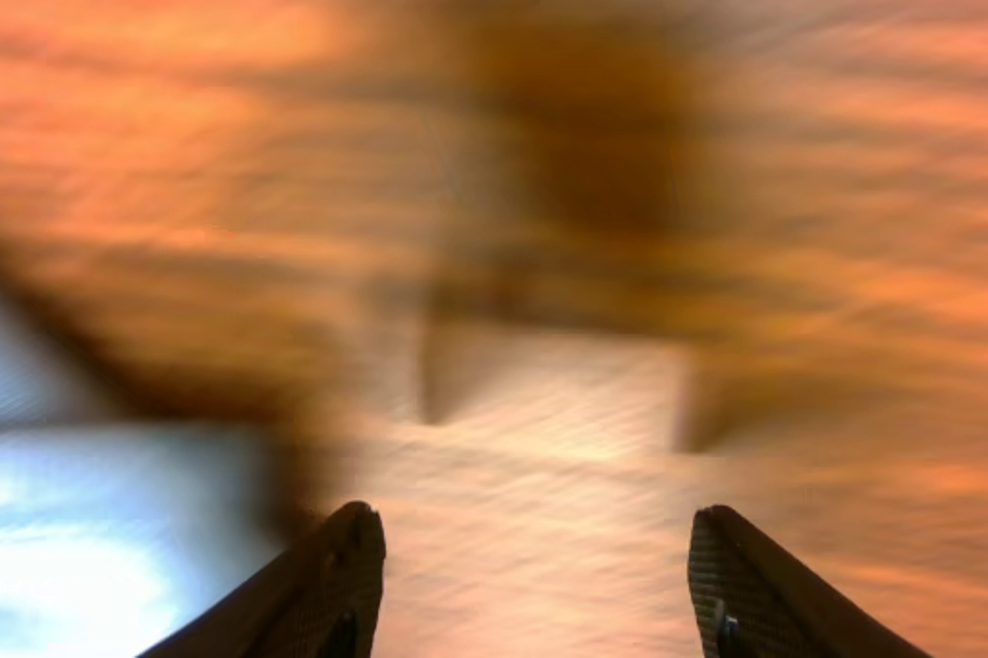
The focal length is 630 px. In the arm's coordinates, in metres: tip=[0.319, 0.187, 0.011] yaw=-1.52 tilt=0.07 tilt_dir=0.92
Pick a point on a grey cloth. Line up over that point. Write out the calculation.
Grey cloth: pixel (2, 379)
Spot straight below the gripper: (540, 461)
Offset right in the image ≈ -0.101 m
Offset up in the image ≈ 0.012 m
Image right, in the arm's axes = (cos(yaw), sin(yaw)) = (cos(-1.52), sin(-1.52)) = (0.051, -0.999)
Image up, in the arm's axes = (-sin(yaw), cos(yaw)) = (0.999, 0.051)
Move = offset right × image right + offset up × image up = -0.101 × (0.051, -0.999) + 0.012 × (0.999, 0.051) = (0.007, 0.102) m
Target = tip + move = (0.319, 0.187) + (0.007, 0.102) = (0.326, 0.289) m
Length of the move = √(0.007² + 0.102²) = 0.102 m
Lined up already (within 0.02 m)? 0.102 ≥ 0.02, so no
